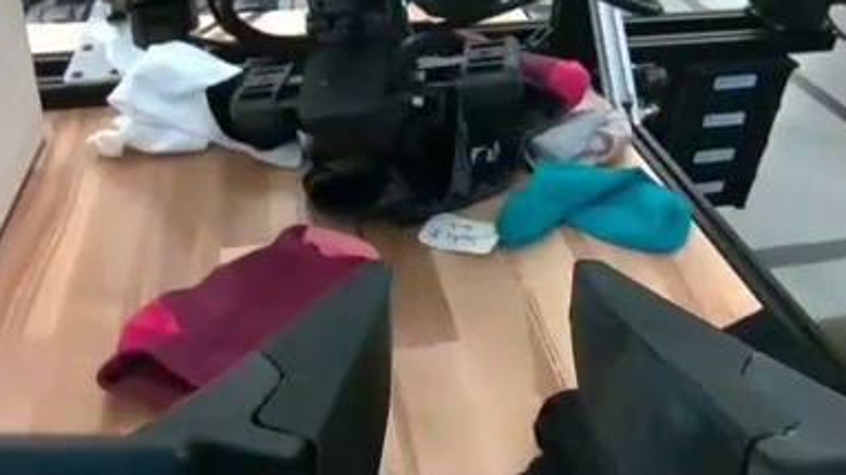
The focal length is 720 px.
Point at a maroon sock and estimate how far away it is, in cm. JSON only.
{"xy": [233, 310], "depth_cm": 39.2}
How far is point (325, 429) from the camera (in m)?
0.060
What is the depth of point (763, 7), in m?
0.730
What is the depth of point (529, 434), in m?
0.346
